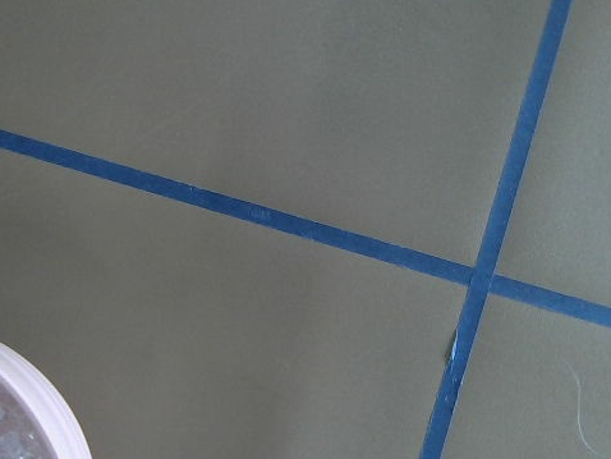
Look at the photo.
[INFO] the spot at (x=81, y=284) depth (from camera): 32 cm
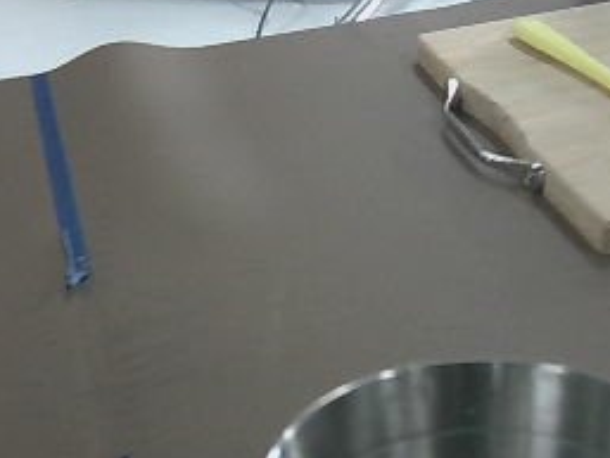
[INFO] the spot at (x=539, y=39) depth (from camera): 61 cm
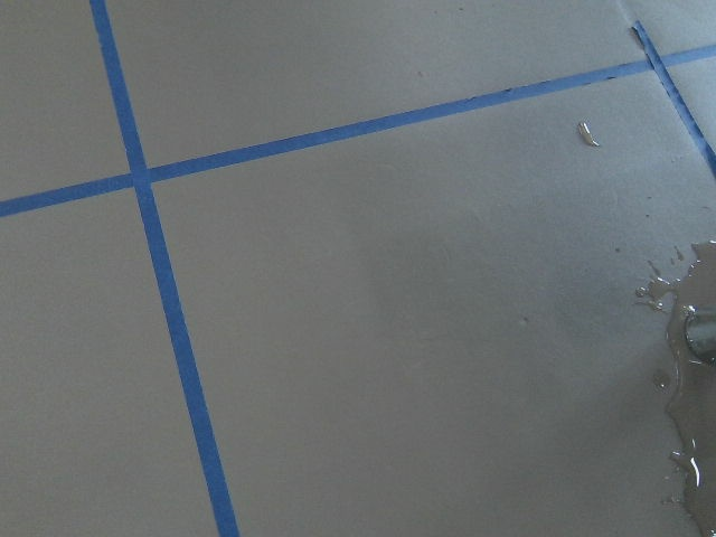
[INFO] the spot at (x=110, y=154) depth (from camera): 33 cm
